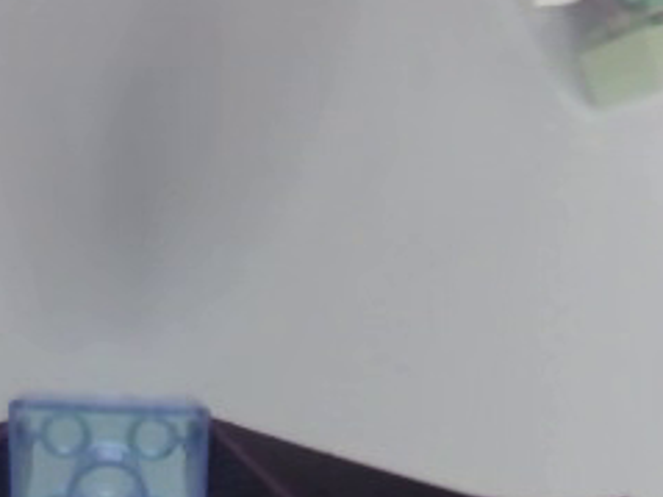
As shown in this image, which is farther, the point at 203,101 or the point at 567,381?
the point at 567,381

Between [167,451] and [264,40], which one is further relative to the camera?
[264,40]

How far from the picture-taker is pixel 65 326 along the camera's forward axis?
0.128 meters

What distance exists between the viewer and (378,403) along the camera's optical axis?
15.0 centimetres

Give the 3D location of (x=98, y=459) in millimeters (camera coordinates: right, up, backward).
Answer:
(-36, -34, -92)

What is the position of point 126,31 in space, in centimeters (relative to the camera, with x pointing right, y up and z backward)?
(-4.8, 5.4, -14.3)

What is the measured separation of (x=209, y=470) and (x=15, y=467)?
0.032 metres

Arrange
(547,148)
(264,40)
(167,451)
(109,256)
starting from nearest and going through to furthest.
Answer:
(167,451) < (109,256) < (264,40) < (547,148)

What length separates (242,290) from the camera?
14.3cm

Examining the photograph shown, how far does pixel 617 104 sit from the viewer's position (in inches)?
6.95

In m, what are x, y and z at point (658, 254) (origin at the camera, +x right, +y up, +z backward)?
(0.112, -0.001, -0.192)

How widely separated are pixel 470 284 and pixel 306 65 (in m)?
0.069

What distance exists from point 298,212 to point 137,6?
6.5 centimetres

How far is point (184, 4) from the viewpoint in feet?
0.490

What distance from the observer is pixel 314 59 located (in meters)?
0.158

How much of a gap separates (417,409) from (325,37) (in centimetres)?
9.6

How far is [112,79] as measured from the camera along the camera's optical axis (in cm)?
14.0

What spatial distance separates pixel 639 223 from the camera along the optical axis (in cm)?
19.0

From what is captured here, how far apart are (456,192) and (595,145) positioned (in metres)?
0.059

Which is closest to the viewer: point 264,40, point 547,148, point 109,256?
point 109,256

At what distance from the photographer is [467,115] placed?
0.171m

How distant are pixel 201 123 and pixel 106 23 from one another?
0.035m

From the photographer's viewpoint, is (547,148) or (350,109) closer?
(350,109)
